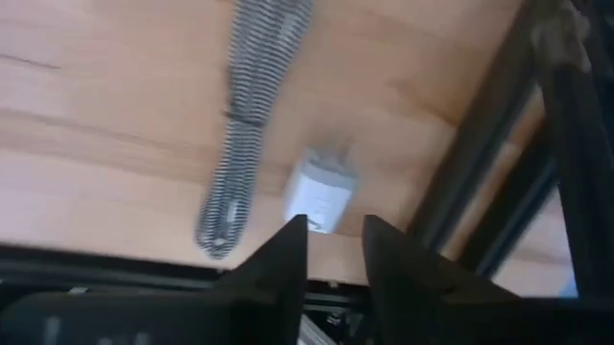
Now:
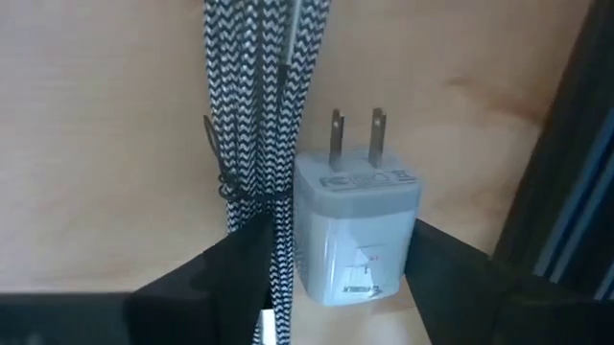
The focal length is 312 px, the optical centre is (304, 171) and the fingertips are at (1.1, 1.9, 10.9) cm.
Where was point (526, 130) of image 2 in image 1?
[444, 129]
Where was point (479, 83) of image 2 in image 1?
[411, 87]
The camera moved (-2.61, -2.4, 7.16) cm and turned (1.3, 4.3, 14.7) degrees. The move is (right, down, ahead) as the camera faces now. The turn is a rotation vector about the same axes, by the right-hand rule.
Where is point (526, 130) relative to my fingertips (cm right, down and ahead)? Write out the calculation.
Same point in image 1: (444, 129)
Lens distortion: small
With the camera's turn undone = (444, 129) rotated by (-1.3, -4.3, -14.7) degrees = (403, 107)
Parallax in x = 403 − 526 = -123 px
Pixels from centre = 403 − 304 = 99 px
Depth = (focal length × move right − pixels from centre × move ahead) ÷ parallax = (312 × (-2.61) − 99 × 7.16) ÷ (-123) = (-814.32 − 708.84) ÷ (-123) = -1523.16 ÷ (-123) = 12.4 cm
Right of the camera = (x − centre x) × depth ÷ focal length = (526 − 304) × 12.4 ÷ 312 = 8.8 cm
Down from the camera = (y − centre y) × depth ÷ focal length = (130 − 171) × 12.4 ÷ 312 = -1.6 cm
Offset = (right, down, depth) − fingertips = (8.8, -1.6, 12.4) − (1.1, 1.9, 10.9) = (7.7, -3.5, 1.5) cm
Between the fingers? no
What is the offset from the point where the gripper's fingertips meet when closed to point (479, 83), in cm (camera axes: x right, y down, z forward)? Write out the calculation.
Same point in image 1: (411, 87)
Lens distortion: small
With the camera's turn undone = (411, 87) rotated by (-1.3, -4.3, -14.7) degrees = (362, 75)
Parallax in x = 362 − 479 = -117 px
Pixels from centre = 362 − 304 = 58 px
Depth = (focal length × move right − pixels from centre × move ahead) ÷ parallax = (312 × (-2.61) − 58 × 7.16) ÷ (-117) = (-814.32 − 415.28) ÷ (-117) = -1229.6 ÷ (-117) = 10.5 cm
Right of the camera = (x − centre x) × depth ÷ focal length = (479 − 304) × 10.5 ÷ 312 = 5.9 cm
Down from the camera = (y − centre y) × depth ÷ focal length = (83 − 171) × 10.5 ÷ 312 = -3.0 cm
Offset = (right, down, depth) − fingertips = (5.9, -3.0, 10.5) − (1.1, 1.9, 10.9) = (4.8, -4.9, -0.4) cm
Between the fingers? no
